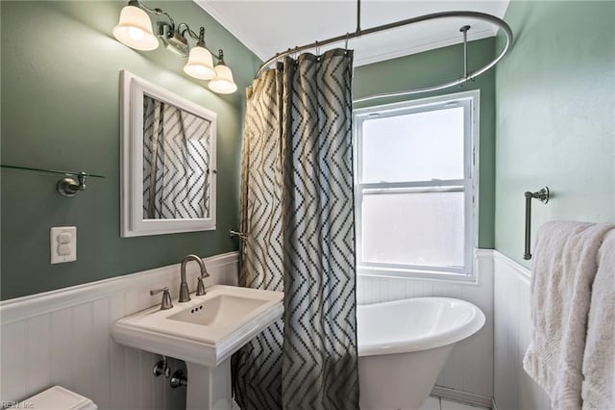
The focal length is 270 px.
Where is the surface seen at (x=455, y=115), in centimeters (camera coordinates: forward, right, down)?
(209, 114, -70)

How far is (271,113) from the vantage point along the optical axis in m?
1.66

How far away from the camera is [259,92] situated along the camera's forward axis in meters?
1.70

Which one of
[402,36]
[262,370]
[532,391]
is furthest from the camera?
[402,36]

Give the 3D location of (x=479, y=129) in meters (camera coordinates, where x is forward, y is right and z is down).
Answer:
(1.97, 1.25, -0.55)

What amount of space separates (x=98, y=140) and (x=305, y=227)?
1.01m

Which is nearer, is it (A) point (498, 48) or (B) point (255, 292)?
(B) point (255, 292)

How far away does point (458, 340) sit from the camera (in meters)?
1.41

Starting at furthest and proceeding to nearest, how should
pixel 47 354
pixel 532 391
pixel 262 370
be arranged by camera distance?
pixel 262 370 → pixel 532 391 → pixel 47 354

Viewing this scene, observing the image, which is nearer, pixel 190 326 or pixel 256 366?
pixel 190 326

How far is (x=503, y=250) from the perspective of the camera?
1.73 m

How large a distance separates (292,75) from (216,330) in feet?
4.35

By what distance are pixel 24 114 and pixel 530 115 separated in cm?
208

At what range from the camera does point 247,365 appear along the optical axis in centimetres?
168

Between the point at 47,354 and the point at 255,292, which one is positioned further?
the point at 255,292

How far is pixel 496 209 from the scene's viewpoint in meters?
1.89

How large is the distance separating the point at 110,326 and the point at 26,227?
1.71ft

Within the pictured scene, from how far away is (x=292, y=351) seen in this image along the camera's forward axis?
1.46 metres

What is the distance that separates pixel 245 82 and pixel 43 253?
1.66 meters

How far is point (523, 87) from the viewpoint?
1.39 metres

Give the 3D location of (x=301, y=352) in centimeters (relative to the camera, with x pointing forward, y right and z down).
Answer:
(145, -3, 79)

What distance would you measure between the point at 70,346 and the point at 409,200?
218 cm

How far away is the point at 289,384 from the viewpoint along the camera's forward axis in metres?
1.45
